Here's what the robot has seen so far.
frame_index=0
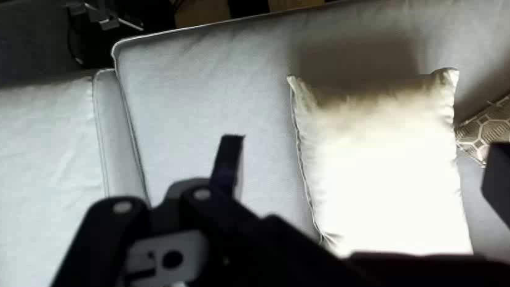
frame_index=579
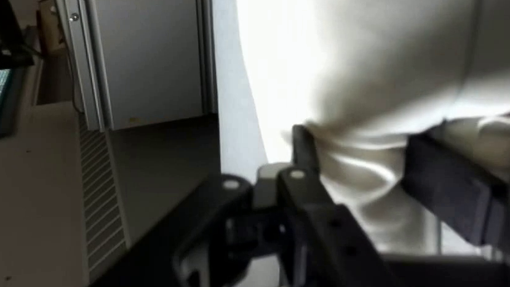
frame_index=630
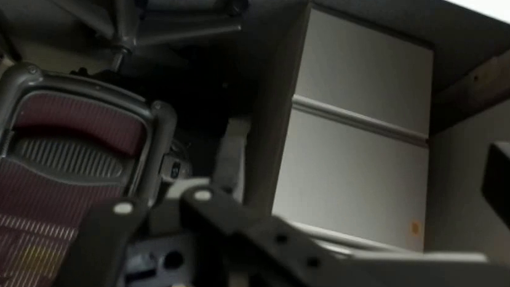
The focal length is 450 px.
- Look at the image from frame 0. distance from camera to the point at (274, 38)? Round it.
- Somewhere near 0.81 m.
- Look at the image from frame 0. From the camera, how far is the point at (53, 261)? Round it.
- I'd estimate 0.81 m.
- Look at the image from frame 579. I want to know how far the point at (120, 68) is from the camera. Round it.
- 1.19 m, roughly.
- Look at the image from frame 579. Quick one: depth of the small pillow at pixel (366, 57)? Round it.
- Approximately 0.14 m.
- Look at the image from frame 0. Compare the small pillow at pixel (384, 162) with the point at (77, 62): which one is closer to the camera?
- It's the small pillow at pixel (384, 162).
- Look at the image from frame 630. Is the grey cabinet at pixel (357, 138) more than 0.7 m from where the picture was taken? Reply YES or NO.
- YES
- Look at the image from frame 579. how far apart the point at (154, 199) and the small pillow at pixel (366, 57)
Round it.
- Straight line: 1.15 m.
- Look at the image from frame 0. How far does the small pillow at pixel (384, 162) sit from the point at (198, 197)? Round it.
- Close to 0.63 m.
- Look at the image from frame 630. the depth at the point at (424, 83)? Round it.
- I'd say 1.16 m.
